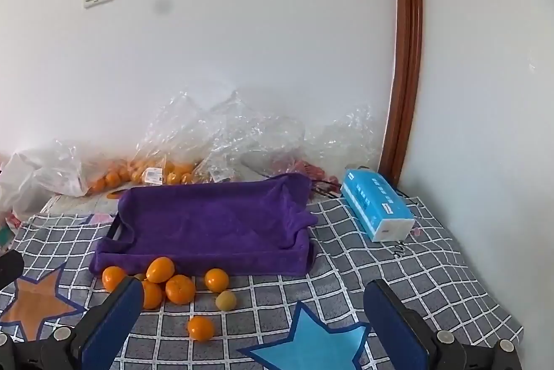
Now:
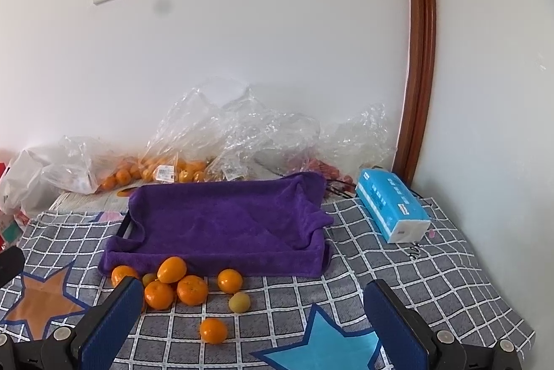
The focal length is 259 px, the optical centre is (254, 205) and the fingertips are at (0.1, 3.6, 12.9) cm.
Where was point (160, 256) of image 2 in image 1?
[149, 256]
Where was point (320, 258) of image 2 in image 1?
[304, 257]
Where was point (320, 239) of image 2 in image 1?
[304, 239]
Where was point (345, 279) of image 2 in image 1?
[330, 277]
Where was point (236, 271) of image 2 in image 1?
[223, 270]
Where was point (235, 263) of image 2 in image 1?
[221, 263]
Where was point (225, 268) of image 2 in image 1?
[212, 268]
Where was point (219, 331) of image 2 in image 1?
[206, 328]
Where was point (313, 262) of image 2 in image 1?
[297, 261]
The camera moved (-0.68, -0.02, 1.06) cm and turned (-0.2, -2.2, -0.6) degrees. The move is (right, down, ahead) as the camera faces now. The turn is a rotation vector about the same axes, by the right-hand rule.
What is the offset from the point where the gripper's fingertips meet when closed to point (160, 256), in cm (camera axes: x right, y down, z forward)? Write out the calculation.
Same point in image 1: (149, 256)
Lens distortion: small
Without the rotation = (149, 256) rotated by (0.2, 2.2, 0.6) degrees = (160, 253)
Disparity in y = 253 − 256 = -3 px, too small to triangulate
Depth ≈ 34.5 cm
Right of the camera ≈ -13.3 cm
Down from the camera ≈ 7.2 cm
From the fingertips = (right, down, depth) − fingertips = (-13.3, 7.2, 34.5) − (0.1, 3.6, 12.9) = (-13.4, 3.6, 21.6) cm
Would closing now pinch that exact spot? no
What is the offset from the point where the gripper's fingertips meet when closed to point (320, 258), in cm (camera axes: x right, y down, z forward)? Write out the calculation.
Same point in image 1: (304, 257)
Lens distortion: small
Without the rotation = (304, 257) rotated by (0.2, 2.2, 0.6) degrees = (314, 257)
Disparity in x = 314 − 320 = -6 px, too small to triangulate
Depth ≈ 35.4 cm
Right of the camera ≈ 9.3 cm
Down from the camera ≈ 7.6 cm
From the fingertips = (right, down, depth) − fingertips = (9.3, 7.6, 35.4) − (0.1, 3.6, 12.9) = (9.2, 4.0, 22.5) cm
Would closing now pinch that exact spot? no
